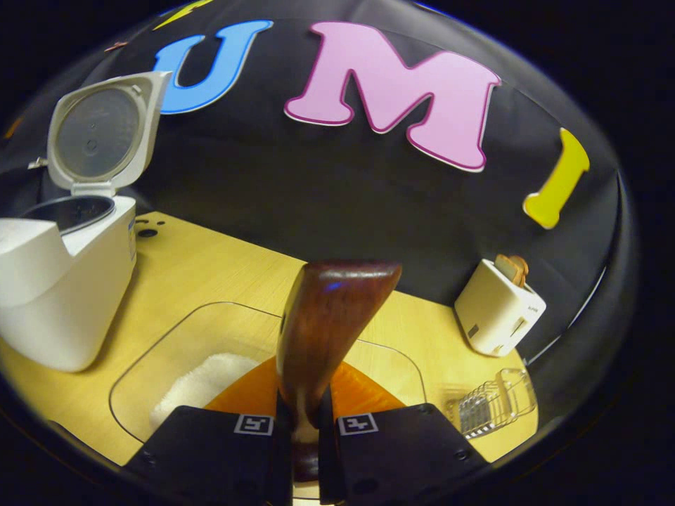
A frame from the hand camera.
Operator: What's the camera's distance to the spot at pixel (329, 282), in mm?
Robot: 64 millimetres, roughly.
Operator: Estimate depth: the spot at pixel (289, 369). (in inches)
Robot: Its depth is about 2.9 inches.
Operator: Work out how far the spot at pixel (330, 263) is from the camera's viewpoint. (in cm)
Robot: About 6.6 centimetres from the camera.
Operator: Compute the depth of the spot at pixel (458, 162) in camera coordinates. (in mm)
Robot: That's 316 millimetres.
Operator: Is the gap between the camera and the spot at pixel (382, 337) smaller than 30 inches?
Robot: Yes.
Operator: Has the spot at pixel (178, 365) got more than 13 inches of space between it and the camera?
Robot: No.
